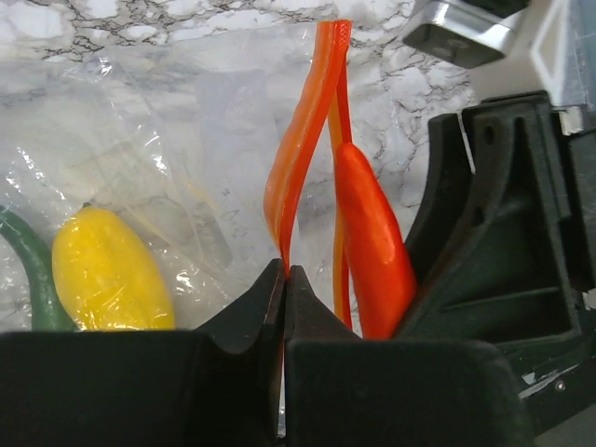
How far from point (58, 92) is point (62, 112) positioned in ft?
0.05

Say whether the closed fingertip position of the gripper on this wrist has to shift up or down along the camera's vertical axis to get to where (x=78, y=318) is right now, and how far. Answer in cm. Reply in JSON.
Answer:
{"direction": "down", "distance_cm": 3.9}

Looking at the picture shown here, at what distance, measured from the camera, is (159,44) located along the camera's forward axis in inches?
10.97

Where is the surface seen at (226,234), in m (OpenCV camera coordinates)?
(-0.061, 0.005, 0.303)

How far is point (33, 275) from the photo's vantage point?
26.1 centimetres

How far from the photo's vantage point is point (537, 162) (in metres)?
0.14

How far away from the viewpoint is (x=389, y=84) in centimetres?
33.6

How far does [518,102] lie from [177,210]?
0.24 m

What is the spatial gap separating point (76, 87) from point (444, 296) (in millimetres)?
285

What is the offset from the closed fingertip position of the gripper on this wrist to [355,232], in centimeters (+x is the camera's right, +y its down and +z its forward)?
(3.2, -1.7, 2.2)

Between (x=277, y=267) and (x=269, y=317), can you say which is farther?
(x=277, y=267)

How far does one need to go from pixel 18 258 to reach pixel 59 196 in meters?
0.05

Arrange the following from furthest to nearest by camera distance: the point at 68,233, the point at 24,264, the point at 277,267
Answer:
the point at 24,264, the point at 68,233, the point at 277,267

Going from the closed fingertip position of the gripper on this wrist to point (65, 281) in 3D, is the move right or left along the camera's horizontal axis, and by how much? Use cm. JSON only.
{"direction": "left", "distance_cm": 14.2}

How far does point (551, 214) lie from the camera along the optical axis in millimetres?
140

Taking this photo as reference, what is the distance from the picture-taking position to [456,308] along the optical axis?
16.5 cm

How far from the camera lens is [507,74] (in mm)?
160

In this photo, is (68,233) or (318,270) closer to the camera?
(68,233)

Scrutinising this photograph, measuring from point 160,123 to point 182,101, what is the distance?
2.5 centimetres

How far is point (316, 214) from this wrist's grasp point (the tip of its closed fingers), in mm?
179

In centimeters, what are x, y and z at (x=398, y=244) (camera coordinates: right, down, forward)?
(4.6, 0.8, 17.0)

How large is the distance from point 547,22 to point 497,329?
5.11 inches

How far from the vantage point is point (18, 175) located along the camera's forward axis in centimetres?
25.8

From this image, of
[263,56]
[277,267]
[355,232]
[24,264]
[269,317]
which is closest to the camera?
[269,317]

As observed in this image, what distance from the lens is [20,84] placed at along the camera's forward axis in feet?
0.84

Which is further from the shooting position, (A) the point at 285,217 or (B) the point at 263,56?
(B) the point at 263,56

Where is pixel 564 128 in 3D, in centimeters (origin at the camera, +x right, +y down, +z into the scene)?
(9.6, -3.6, 13.1)
